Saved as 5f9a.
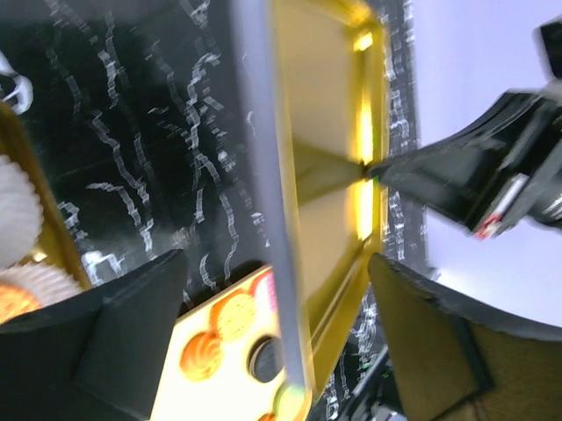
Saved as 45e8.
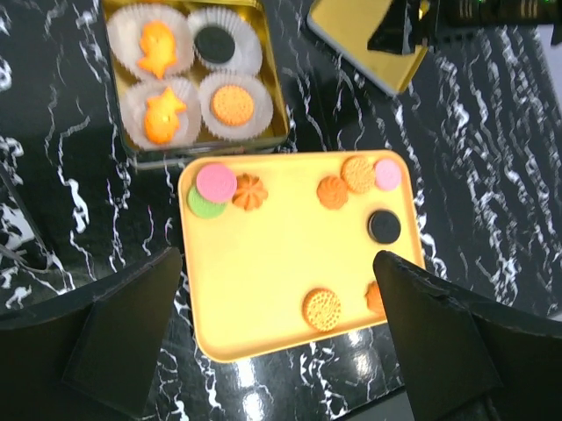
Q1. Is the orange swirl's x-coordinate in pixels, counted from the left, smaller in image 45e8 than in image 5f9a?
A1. no

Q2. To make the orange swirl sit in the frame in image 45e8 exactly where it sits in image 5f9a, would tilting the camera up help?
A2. yes

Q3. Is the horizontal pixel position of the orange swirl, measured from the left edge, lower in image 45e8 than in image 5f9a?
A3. no

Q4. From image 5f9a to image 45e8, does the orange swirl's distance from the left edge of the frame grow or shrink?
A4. grow

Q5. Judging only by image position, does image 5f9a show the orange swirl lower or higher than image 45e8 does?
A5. lower

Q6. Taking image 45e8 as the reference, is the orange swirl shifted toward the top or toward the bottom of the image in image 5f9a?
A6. toward the bottom

